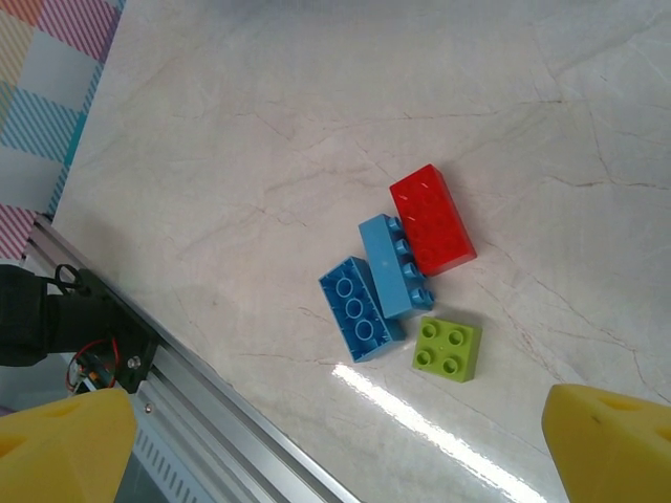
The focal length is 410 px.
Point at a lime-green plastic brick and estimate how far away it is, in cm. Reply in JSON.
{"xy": [446, 350], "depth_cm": 23.6}
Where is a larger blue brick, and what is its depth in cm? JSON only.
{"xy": [369, 334], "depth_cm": 27.1}
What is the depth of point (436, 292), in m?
0.264
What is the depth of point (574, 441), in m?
0.083
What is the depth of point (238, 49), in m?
0.423
